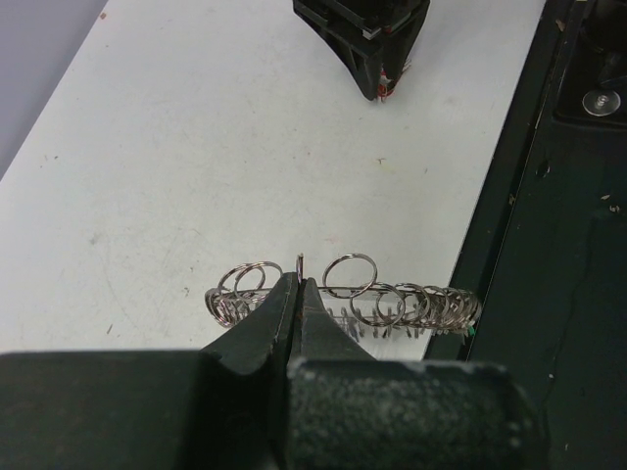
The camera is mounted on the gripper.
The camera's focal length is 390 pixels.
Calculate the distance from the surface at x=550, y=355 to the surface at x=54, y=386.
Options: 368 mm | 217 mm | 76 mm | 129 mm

368 mm

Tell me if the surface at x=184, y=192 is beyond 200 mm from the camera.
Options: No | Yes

Yes

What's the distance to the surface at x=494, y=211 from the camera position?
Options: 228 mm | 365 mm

365 mm

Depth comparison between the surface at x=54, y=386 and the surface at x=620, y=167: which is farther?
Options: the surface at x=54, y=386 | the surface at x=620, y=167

the surface at x=620, y=167

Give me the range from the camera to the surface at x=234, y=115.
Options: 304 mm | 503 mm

503 mm

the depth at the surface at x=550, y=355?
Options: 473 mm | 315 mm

315 mm

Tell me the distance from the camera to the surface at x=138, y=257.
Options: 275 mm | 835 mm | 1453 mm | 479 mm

479 mm

